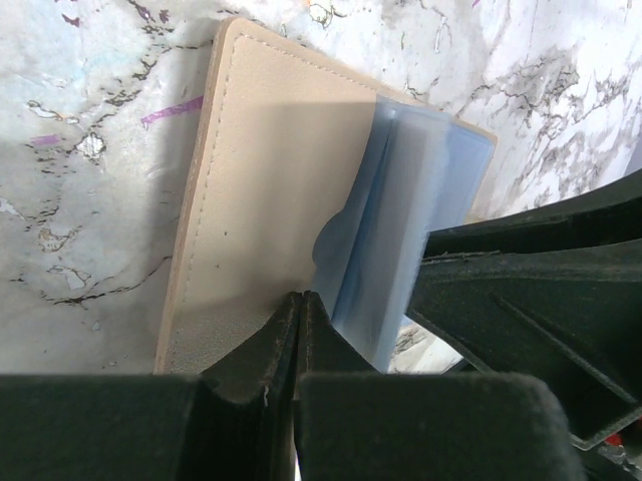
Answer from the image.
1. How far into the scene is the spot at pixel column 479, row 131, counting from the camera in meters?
Close to 0.196 metres.
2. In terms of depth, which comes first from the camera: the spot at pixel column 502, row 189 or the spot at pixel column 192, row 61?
The spot at pixel column 192, row 61 is in front.
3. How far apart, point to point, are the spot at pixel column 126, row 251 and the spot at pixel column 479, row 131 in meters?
Around 0.159 metres.
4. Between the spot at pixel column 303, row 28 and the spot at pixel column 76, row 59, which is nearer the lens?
The spot at pixel column 76, row 59 is the nearer one.
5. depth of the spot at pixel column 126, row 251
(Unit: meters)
0.101 metres, roughly.
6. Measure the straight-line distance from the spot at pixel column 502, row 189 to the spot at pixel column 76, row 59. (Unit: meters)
That's roughly 0.230 metres.
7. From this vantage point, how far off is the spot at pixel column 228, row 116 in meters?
That's 0.100 metres.
